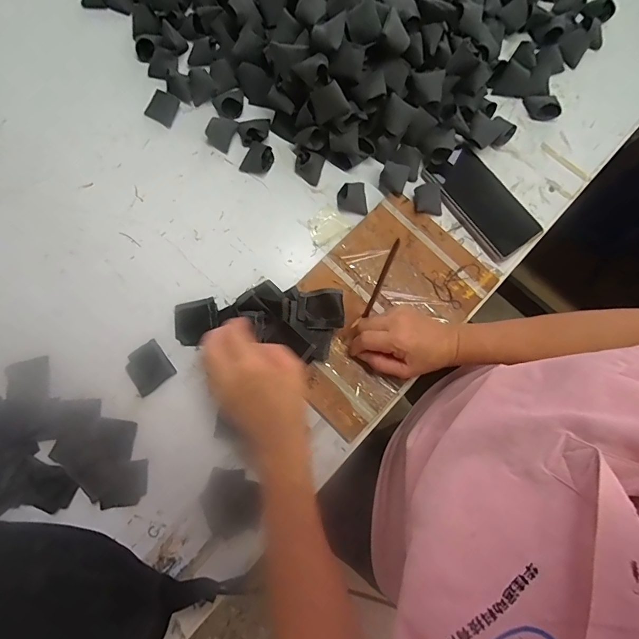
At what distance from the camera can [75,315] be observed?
0.489m

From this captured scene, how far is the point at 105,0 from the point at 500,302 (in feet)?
3.858

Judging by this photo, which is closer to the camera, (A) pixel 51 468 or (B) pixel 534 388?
(B) pixel 534 388

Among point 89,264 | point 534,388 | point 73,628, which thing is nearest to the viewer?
point 534,388

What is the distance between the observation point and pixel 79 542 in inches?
16.74

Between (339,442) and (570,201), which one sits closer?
(339,442)

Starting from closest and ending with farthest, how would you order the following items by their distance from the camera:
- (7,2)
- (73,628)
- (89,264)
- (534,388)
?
(534,388) → (73,628) → (89,264) → (7,2)

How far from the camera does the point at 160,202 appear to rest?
520mm

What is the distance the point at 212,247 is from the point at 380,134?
0.849ft

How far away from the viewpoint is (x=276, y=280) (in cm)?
50.1

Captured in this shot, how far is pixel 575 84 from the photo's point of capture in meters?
0.561

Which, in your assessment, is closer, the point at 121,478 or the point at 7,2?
the point at 121,478

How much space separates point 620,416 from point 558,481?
54 mm

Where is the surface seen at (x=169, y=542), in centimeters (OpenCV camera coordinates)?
(-16.9, 25.1, 44.6)

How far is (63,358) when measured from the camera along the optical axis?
0.478 metres

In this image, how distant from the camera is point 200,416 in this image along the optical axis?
474mm

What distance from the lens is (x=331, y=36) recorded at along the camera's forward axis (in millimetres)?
434

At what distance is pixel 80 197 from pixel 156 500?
397 mm

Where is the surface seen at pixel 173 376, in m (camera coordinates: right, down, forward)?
(-0.174, 0.068, 0.472)

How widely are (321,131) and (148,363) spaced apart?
357 millimetres

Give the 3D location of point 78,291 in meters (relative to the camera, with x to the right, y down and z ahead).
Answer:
(-0.302, -0.035, 0.495)

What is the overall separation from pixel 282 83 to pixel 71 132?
0.302 m

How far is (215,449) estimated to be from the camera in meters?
0.471
